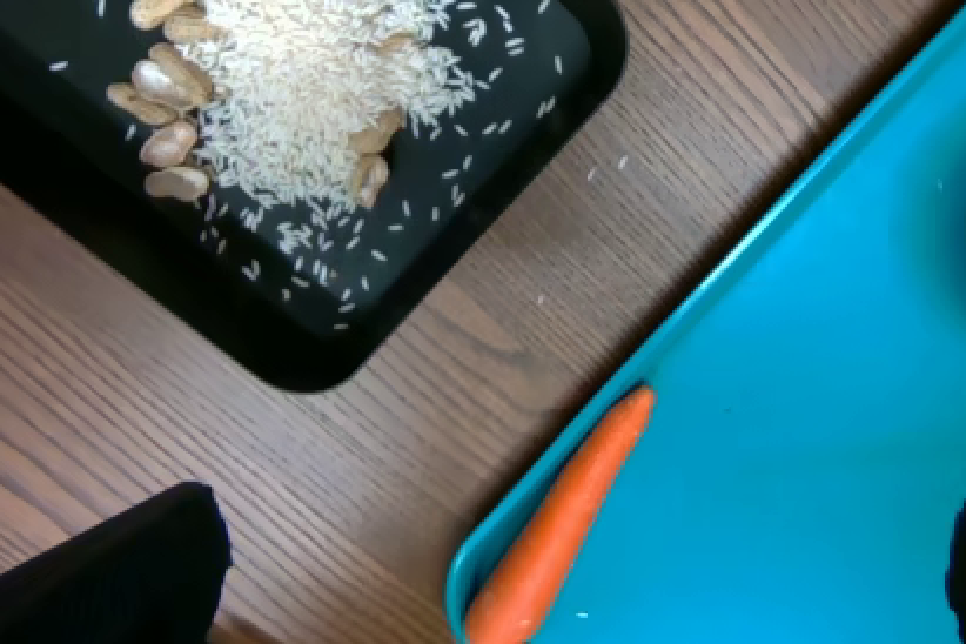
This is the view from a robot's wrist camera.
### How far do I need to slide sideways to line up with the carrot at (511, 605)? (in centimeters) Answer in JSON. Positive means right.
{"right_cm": -3.3}

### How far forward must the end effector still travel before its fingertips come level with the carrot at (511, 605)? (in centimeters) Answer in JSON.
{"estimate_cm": 15.3}

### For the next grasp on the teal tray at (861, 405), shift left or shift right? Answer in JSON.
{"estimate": "right"}

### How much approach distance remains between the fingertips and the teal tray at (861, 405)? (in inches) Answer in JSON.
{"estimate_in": 8.3}

